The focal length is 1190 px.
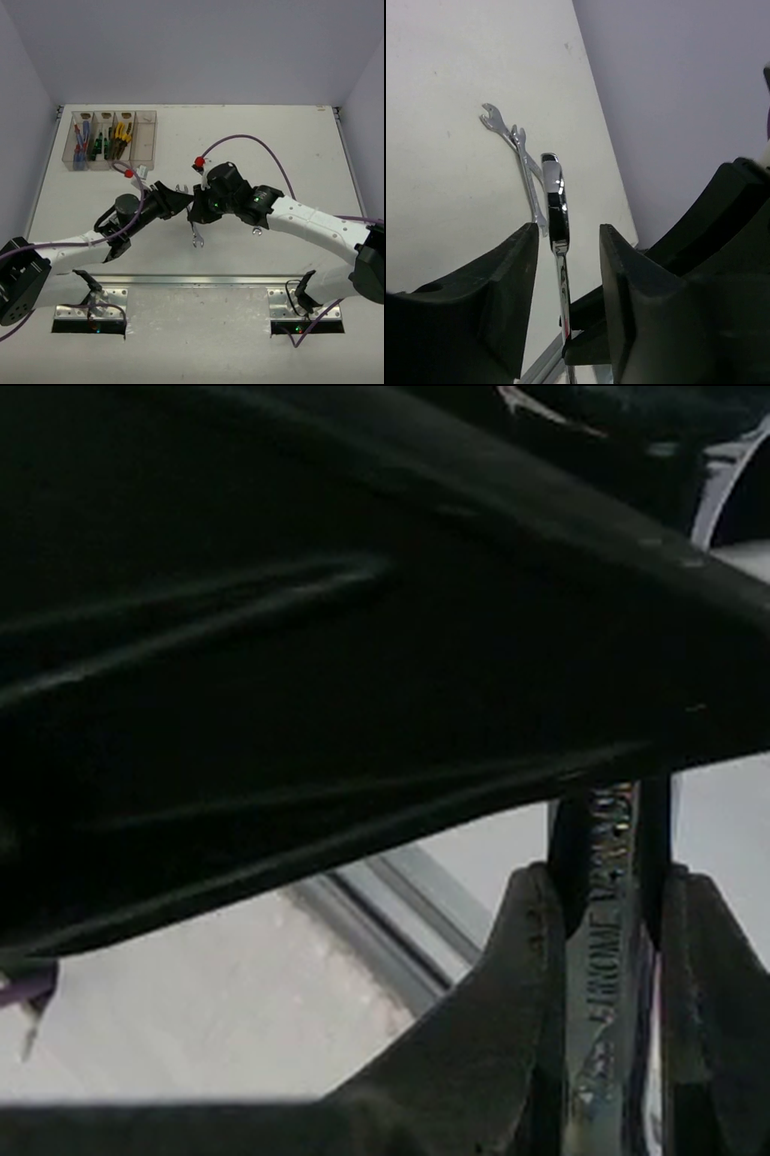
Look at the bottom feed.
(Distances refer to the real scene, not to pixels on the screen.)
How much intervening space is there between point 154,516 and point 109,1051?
375 mm

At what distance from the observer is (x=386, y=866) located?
0.366 meters

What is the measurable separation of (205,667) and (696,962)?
5.1cm

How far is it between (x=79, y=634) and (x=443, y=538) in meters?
0.034

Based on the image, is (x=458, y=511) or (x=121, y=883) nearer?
(x=458, y=511)

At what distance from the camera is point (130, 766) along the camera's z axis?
11.5 cm

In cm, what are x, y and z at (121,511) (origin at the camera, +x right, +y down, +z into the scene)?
(-2.0, -2.1, 9.9)

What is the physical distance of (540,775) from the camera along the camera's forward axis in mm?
105

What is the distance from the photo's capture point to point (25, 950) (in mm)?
120

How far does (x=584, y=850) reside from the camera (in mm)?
137

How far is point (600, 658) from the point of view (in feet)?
0.316

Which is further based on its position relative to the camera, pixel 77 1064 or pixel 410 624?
pixel 77 1064

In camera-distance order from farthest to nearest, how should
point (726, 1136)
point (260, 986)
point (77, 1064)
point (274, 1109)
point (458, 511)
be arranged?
point (77, 1064) → point (260, 986) → point (458, 511) → point (726, 1136) → point (274, 1109)

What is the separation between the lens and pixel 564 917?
0.131 metres

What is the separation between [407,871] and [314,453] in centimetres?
27.6

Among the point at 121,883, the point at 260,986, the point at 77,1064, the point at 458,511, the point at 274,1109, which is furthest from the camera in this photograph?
the point at 77,1064

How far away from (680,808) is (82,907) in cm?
21.2

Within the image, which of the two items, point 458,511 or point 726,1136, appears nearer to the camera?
point 726,1136

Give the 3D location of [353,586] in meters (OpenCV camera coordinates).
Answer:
(-0.002, -0.015, 0.098)

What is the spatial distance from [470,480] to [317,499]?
0.012 m

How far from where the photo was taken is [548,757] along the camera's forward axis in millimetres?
103

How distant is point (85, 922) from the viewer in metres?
0.118

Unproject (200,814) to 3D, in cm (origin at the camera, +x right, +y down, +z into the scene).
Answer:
(-1.7, 0.4, 11.6)
